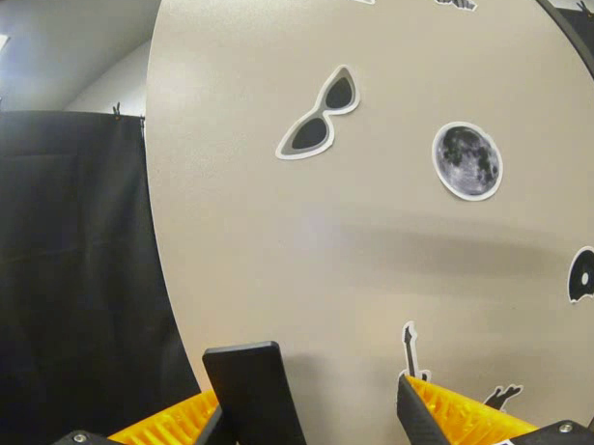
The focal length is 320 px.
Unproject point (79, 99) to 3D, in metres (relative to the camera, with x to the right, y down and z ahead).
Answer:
(-1.996, -1.344, 2.179)

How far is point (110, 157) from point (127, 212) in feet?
0.867

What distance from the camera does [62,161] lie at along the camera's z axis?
2.823ft

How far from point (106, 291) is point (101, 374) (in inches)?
12.44

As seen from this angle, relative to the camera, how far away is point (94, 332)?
0.796 m

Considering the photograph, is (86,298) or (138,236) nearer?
(86,298)

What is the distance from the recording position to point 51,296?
0.722 metres

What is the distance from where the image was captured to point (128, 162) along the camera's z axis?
1.116 metres

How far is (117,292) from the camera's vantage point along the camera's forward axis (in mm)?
913

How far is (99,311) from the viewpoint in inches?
32.95

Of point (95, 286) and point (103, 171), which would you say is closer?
point (95, 286)

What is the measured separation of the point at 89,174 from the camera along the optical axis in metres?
0.949

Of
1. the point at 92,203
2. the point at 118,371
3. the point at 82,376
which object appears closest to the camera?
the point at 82,376

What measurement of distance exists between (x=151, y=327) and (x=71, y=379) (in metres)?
0.372

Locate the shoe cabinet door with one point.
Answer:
(386, 230)

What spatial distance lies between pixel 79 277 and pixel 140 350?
1.140 ft

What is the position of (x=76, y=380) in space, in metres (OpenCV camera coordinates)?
(-0.704, 0.530, 0.682)

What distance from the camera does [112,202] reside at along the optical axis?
1004mm
